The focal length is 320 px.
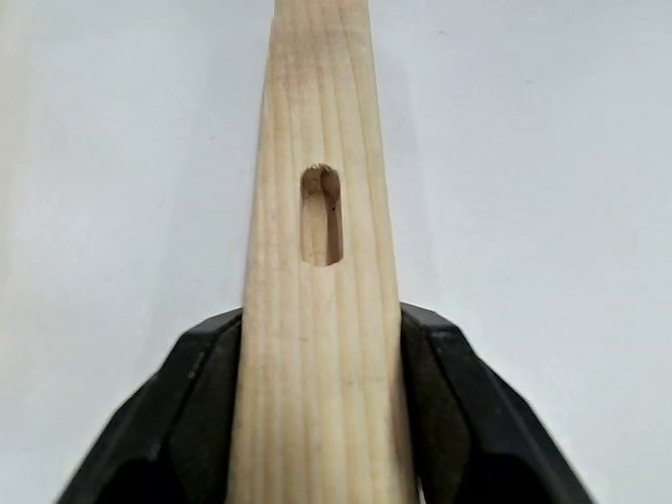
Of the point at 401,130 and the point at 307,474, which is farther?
the point at 401,130

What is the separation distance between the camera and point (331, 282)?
0.082 meters

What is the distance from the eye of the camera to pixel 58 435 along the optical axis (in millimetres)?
95

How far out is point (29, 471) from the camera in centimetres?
9.1

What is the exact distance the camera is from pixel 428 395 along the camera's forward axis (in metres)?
0.066

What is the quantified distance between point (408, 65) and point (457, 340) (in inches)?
5.30

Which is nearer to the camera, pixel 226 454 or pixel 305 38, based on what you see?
pixel 226 454

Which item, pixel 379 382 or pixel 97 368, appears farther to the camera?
pixel 97 368

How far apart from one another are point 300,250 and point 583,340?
3.69 inches

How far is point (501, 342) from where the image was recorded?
0.101 metres

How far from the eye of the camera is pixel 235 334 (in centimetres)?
7.8

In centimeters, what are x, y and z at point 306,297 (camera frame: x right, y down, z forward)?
(-0.6, 0.5, 8.0)

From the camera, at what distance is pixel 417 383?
7.1 centimetres

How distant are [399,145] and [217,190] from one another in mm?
75

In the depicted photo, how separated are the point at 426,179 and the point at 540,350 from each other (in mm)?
72

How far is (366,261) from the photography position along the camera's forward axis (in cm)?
8.5

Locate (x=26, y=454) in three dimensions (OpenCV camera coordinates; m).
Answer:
(-0.091, 0.053, 0.093)

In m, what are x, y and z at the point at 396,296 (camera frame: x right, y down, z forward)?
(0.017, 0.005, 0.083)

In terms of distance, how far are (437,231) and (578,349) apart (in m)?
0.058

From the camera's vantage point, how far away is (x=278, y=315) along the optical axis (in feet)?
0.257

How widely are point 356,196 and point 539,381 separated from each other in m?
0.078
